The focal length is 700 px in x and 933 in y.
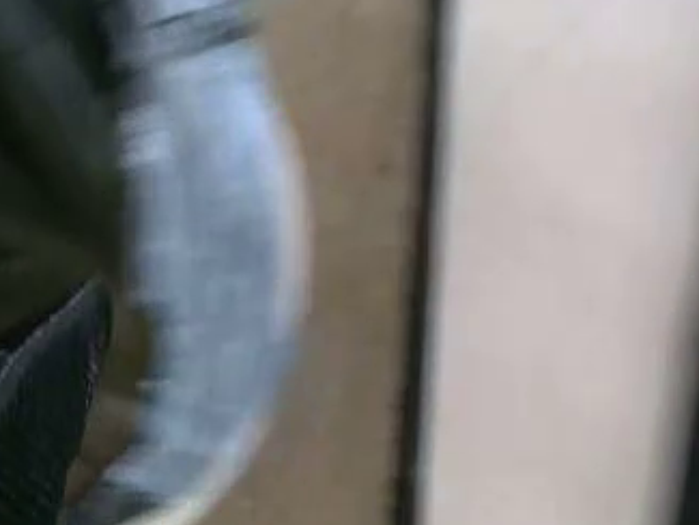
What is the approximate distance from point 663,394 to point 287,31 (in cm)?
44.5

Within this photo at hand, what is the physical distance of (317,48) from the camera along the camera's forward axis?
0.655 metres

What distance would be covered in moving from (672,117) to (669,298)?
64 mm

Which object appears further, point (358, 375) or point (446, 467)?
point (358, 375)

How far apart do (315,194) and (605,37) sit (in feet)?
0.997

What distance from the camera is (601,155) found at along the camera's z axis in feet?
1.205

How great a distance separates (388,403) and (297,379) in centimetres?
8.2

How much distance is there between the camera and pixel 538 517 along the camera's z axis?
374 millimetres

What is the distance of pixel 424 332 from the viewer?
0.555 meters

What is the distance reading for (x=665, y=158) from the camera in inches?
12.64

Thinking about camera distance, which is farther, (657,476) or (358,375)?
(358,375)

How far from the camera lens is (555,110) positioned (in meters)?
0.417

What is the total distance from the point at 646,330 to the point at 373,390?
1.044 ft

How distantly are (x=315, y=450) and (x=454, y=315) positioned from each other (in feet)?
0.521

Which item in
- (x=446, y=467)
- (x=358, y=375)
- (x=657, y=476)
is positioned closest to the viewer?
(x=657, y=476)

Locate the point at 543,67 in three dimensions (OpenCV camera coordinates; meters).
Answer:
(0.120, -0.090, 0.438)

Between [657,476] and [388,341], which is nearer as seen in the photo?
[657,476]

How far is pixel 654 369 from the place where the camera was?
0.310 meters

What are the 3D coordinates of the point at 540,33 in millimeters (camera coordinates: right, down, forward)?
(121, -109, 447)

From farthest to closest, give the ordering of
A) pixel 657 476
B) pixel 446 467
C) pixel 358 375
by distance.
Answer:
pixel 358 375, pixel 446 467, pixel 657 476

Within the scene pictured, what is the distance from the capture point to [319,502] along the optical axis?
578 millimetres

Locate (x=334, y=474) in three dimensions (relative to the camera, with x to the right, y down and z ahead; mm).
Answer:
(-13, 134, 586)

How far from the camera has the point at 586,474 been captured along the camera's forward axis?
34.2 cm
